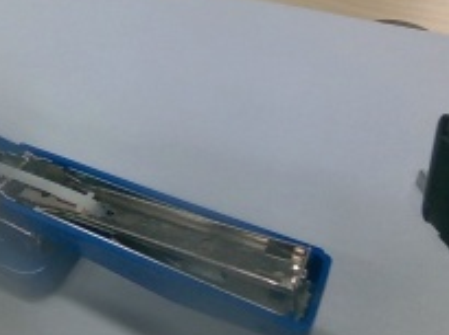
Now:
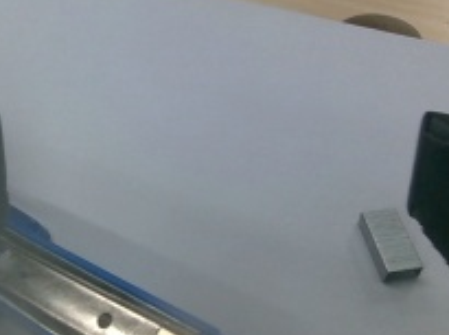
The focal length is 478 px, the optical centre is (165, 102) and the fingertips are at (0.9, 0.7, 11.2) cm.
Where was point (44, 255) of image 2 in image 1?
[129, 193]
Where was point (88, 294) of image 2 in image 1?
[183, 225]
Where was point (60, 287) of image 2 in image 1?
[152, 221]
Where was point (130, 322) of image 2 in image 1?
[232, 246]
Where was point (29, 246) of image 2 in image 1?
[111, 186]
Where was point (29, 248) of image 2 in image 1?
[112, 188]
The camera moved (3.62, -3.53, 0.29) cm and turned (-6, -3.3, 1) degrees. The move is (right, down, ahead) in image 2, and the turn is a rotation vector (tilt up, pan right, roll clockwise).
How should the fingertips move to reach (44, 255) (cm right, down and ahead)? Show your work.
Same point in image 1: (129, 193)
Lens distortion: small
Corrected for the turn = (129, 193) rotated by (6, 3.3, -1) degrees = (158, 142)
Shift in x = 158 - 44 = 114 px
Pixels from centre = 158 - 165 = -7 px
Depth = (focal length * move right - pixels from centre * move ahead) / shift = (478 * 3.62 - (-7) * 0.29) / 114 = (1730.36 - (-2.03)) / 114 = 1732.39 / 114 = 15.2 cm
Right of the camera = (x - centre x) * depth / focal length = (44 - 165) * 15.2 / 478 = -3.8 cm
Down from the camera = (y - centre y) * depth / focal length = (255 - 102) * 15.2 / 478 = 4.9 cm
From the fingertips = (right, down, depth) - fingertips = (-3.8, 4.9, 15.2) - (0.9, 0.7, 11.2) = (-4.7, 4.2, 4.0) cm
Would the fingertips close on that exact spot? no
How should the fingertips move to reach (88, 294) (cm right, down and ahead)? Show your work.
Same point in image 1: (183, 225)
Lens distortion: small
Corrected for the turn = (183, 225) rotated by (6, 3.3, -1) degrees = (212, 173)
Shift in x = 212 - 88 = 124 px
Pixels from centre = 212 - 165 = 47 px
Depth = (focal length * move right - pixels from centre * move ahead) / shift = (478 * 3.62 - 47 * 0.29) / 124 = (1730.36 - 13.63) / 124 = 1716.73 / 124 = 13.8 cm
Right of the camera = (x - centre x) * depth / focal length = (88 - 165) * 13.8 / 478 = -2.2 cm
Down from the camera = (y - centre y) * depth / focal length = (294 - 102) * 13.8 / 478 = 5.5 cm
From the fingertips = (right, down, depth) - fingertips = (-2.2, 5.5, 13.8) - (0.9, 0.7, 11.2) = (-3.1, 4.8, 2.6) cm
Would the fingertips close on that exact spot? no
